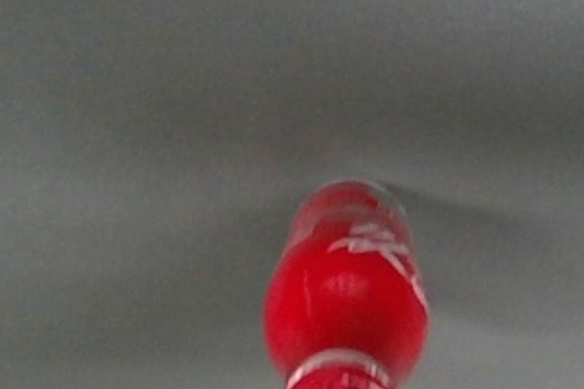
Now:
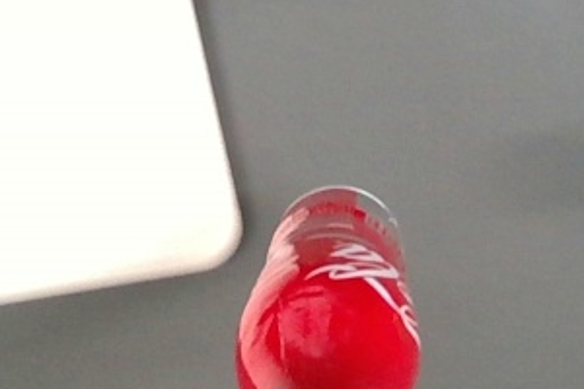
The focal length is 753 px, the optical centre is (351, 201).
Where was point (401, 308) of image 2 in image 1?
moved
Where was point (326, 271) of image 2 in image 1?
moved
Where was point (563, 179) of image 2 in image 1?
out of view
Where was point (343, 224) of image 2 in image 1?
moved
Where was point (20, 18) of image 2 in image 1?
out of view
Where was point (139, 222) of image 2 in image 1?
out of view
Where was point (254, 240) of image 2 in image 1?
out of view
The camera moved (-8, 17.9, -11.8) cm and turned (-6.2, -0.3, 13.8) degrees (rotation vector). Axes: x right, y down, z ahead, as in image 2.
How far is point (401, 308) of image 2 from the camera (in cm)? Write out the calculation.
In image 1: it moved, so can't triangulate
Estimated depth ~ 20.0 cm
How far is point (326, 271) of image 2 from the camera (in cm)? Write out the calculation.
In image 1: it moved, so can't triangulate
Estimated depth ~ 20.0 cm
